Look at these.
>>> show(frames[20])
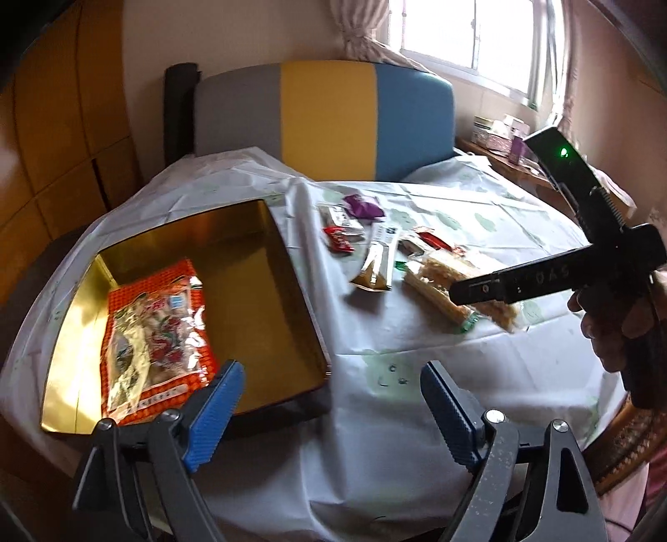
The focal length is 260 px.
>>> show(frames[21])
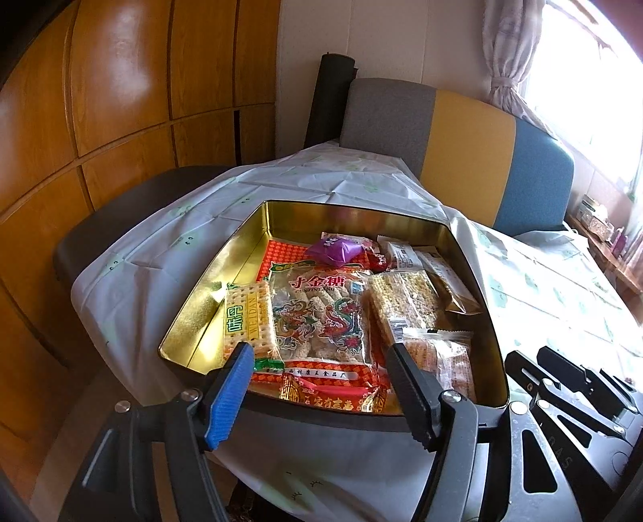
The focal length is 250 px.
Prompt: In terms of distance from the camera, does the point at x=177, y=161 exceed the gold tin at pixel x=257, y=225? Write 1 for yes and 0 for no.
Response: 1

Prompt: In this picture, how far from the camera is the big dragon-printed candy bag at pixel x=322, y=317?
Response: Around 22.9 cm

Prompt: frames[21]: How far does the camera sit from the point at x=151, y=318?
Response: Around 22.5 cm

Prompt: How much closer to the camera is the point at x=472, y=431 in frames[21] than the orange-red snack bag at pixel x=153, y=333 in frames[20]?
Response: 14.9 cm

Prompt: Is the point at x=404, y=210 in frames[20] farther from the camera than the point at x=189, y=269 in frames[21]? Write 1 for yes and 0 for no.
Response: 1

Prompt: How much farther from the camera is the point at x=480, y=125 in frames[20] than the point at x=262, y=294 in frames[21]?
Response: 74.4 cm

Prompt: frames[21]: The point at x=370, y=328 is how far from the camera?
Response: Around 22.8 cm

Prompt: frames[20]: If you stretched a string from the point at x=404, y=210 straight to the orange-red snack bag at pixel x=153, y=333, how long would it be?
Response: Around 41.4 cm

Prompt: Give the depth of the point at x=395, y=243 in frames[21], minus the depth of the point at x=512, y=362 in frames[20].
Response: 12.5 cm

